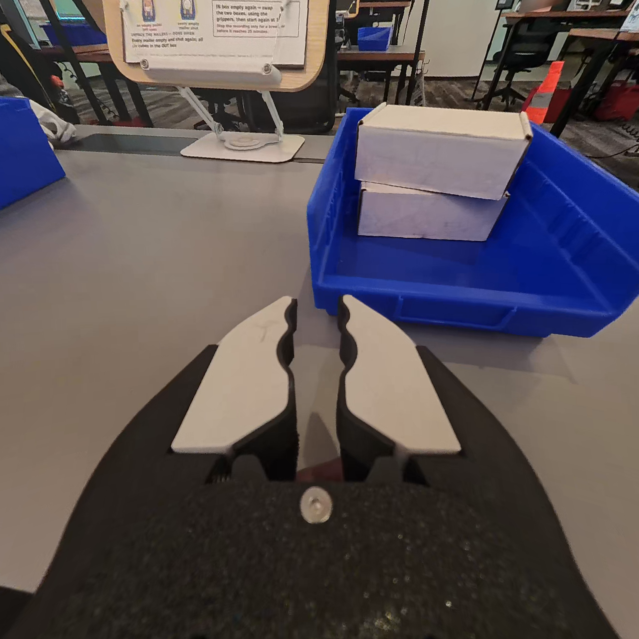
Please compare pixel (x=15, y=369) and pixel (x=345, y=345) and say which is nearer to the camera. Pixel (x=345, y=345), it seems.
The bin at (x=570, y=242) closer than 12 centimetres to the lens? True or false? False
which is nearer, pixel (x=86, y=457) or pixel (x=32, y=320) Pretty sure it's pixel (x=86, y=457).
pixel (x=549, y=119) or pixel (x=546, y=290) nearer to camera pixel (x=546, y=290)
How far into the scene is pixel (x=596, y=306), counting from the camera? Maybe 18.3 centimetres.
